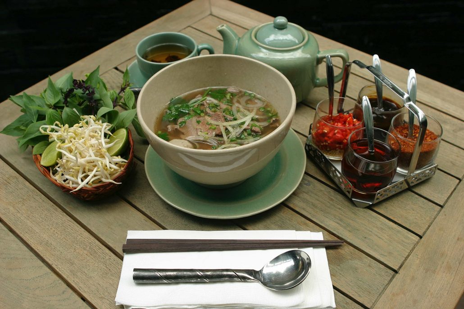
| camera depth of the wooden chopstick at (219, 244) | 0.737 m |
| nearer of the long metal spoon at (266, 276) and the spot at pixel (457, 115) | The long metal spoon at (266, 276) |
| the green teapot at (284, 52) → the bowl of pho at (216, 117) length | 0.145 m |
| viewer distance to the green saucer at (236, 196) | 0.795 m |
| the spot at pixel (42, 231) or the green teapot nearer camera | The spot at pixel (42, 231) |
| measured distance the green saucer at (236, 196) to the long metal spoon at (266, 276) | 0.123 m |
